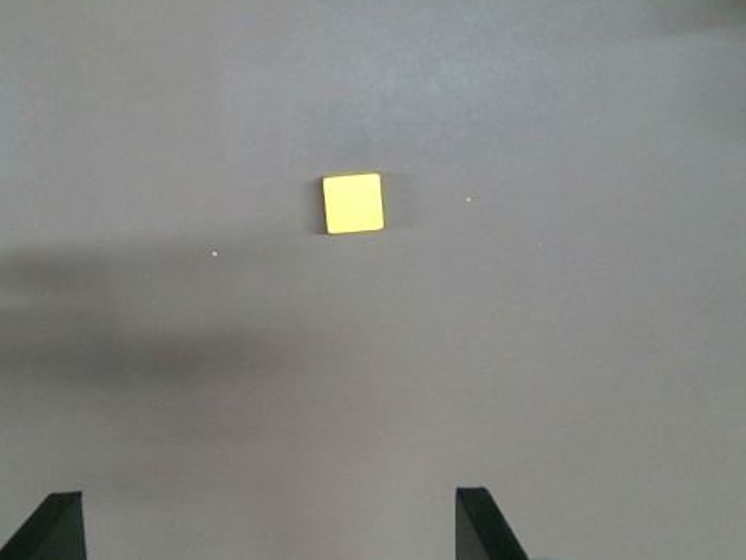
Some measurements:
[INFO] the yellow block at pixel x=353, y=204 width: 49 mm
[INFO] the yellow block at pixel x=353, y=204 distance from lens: 558 mm
